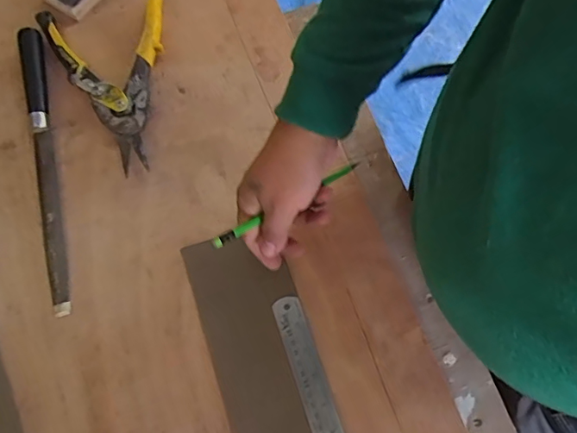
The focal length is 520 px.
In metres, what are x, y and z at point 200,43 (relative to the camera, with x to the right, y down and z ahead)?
(-0.103, -0.204, 0.618)

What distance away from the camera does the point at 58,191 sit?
0.56 meters

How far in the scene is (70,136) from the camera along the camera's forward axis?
0.59 meters

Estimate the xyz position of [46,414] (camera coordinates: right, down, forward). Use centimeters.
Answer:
(-22.3, 18.3, 48.7)

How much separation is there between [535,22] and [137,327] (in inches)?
16.95

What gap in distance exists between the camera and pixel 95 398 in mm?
489

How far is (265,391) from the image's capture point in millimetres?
494

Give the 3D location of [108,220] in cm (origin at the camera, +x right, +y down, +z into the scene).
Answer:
(-18.7, 0.4, 54.7)

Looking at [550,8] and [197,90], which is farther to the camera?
[197,90]

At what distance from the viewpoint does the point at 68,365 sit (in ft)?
1.64

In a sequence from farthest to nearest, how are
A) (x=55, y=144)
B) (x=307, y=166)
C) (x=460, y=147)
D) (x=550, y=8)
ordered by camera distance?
(x=55, y=144)
(x=307, y=166)
(x=460, y=147)
(x=550, y=8)

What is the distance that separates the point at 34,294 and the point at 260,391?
0.24 m

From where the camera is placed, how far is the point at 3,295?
1.718 ft

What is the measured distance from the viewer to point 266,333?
1.666 ft

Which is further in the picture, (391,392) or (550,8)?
(391,392)

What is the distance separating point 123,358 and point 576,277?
0.41 metres

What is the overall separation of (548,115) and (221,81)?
1.442ft

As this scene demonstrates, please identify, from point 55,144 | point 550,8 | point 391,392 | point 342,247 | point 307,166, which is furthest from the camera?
point 55,144

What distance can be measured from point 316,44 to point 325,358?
28.6 centimetres

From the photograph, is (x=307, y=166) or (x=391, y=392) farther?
(x=391, y=392)

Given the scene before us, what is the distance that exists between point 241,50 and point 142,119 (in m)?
0.14

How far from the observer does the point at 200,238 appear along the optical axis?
54.2cm

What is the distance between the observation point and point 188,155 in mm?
570
